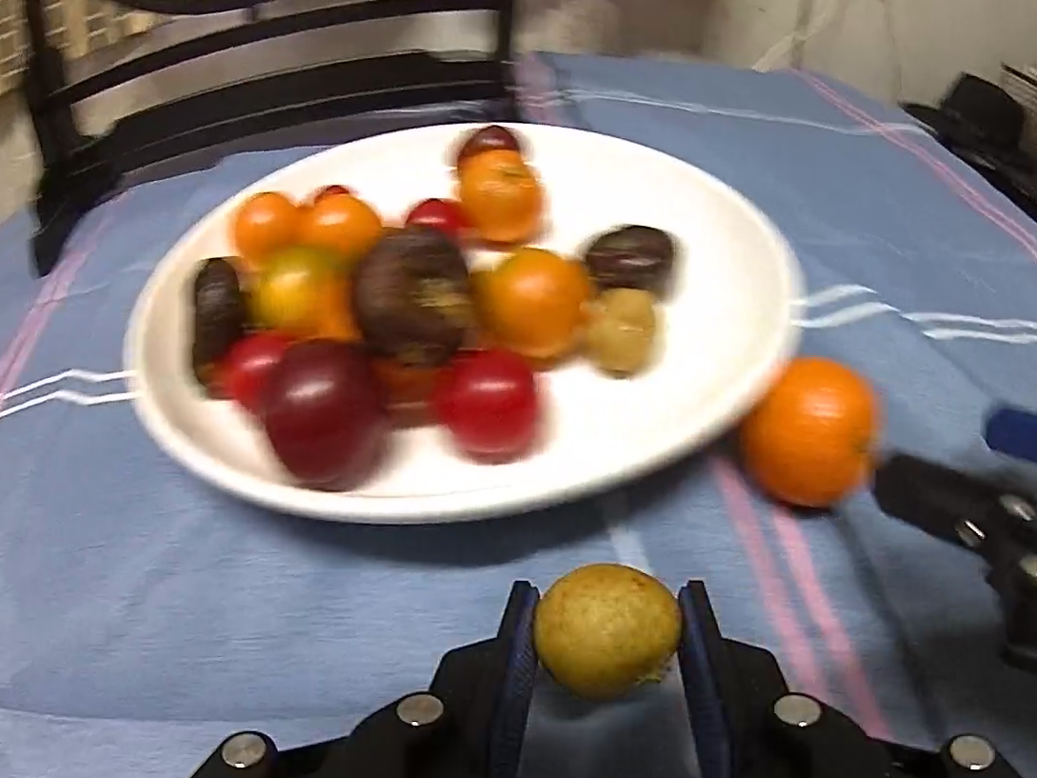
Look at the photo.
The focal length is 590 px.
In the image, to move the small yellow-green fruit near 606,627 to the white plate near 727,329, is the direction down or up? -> up
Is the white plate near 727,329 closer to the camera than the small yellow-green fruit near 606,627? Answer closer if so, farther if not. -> farther
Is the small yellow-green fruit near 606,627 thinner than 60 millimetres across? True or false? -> True.
